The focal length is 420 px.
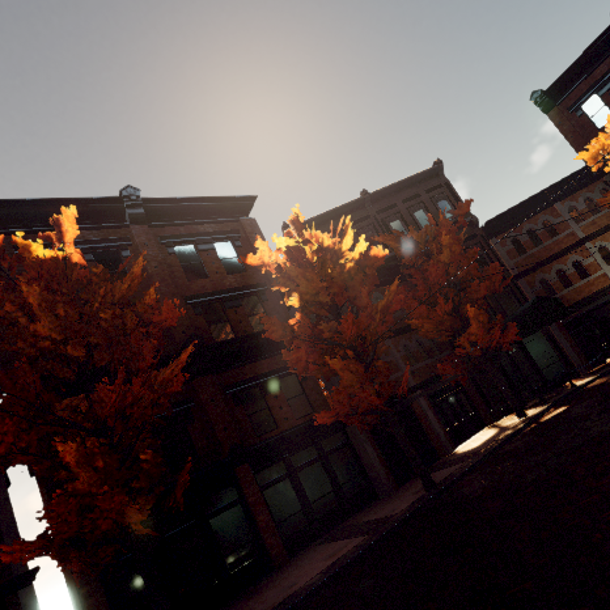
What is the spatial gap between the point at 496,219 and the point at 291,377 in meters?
15.4

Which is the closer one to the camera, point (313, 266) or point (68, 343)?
point (68, 343)

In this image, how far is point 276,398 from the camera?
654 inches

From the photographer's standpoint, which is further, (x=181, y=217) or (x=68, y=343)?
(x=181, y=217)

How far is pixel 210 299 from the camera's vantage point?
17510 mm

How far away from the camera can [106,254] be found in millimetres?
16775

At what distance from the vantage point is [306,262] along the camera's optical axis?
14.1 m

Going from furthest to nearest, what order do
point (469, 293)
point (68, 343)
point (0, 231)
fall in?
point (469, 293), point (0, 231), point (68, 343)

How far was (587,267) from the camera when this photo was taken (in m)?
21.9

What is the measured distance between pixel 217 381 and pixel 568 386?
53.4 ft

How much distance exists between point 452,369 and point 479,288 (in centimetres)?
380

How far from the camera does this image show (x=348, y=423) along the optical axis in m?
13.5

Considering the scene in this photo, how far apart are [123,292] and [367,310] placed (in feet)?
22.9

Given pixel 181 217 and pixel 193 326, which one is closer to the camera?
pixel 193 326

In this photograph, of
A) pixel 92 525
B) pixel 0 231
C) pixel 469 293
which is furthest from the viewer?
pixel 469 293

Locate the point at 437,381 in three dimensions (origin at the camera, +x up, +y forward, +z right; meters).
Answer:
(-3.80, 20.15, 6.61)

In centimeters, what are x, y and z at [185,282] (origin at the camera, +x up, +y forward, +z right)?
(91, 1764, -486)

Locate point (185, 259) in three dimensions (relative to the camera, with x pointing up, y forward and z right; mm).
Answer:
(1889, 18365, -5041)

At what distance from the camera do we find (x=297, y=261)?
14.1m

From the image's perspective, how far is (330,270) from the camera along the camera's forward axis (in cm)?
1401

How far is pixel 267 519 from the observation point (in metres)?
13.8

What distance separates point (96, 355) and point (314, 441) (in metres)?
9.17

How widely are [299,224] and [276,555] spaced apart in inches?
418
